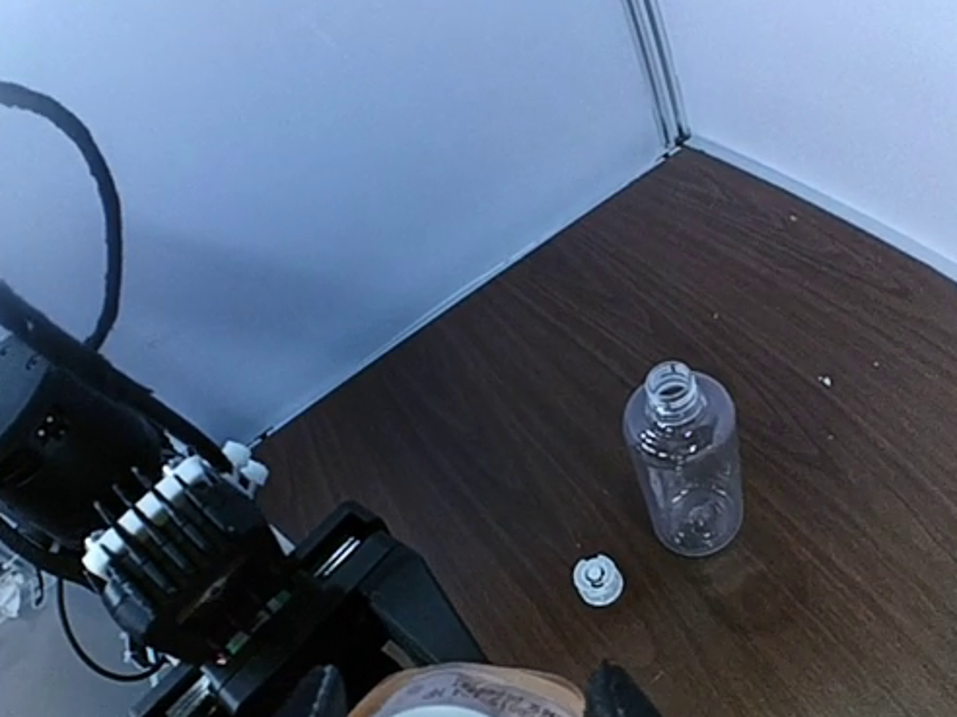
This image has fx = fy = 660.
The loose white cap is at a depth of 17 inches.
